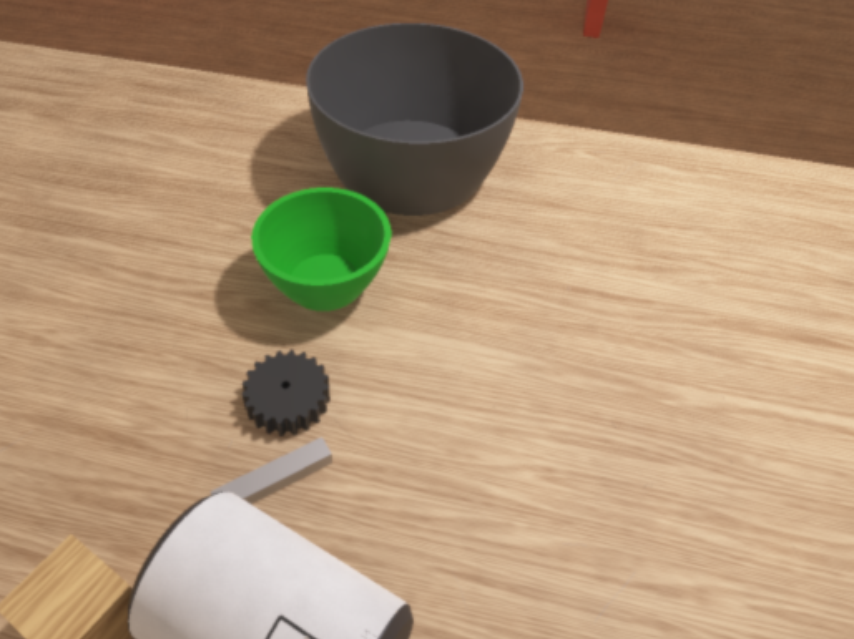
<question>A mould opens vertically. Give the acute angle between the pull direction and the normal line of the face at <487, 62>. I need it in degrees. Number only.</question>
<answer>85</answer>
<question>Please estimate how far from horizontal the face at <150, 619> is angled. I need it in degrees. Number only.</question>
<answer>57</answer>
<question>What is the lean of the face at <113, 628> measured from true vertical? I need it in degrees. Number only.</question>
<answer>0</answer>
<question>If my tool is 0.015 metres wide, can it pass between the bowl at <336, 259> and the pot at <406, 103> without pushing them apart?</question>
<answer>yes</answer>
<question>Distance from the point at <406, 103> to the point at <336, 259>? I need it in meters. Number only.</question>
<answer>0.186</answer>
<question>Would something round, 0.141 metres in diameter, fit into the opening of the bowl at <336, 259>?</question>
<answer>no</answer>
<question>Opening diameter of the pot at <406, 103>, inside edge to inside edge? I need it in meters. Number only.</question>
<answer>0.159</answer>
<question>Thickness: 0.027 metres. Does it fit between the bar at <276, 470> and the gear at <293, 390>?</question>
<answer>no</answer>
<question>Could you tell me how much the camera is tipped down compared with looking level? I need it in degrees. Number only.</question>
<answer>51</answer>
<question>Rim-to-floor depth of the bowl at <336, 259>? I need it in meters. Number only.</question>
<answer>0.046</answer>
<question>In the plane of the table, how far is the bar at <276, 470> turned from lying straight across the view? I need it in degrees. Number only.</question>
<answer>32</answer>
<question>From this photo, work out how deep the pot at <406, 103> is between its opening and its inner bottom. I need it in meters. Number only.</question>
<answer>0.084</answer>
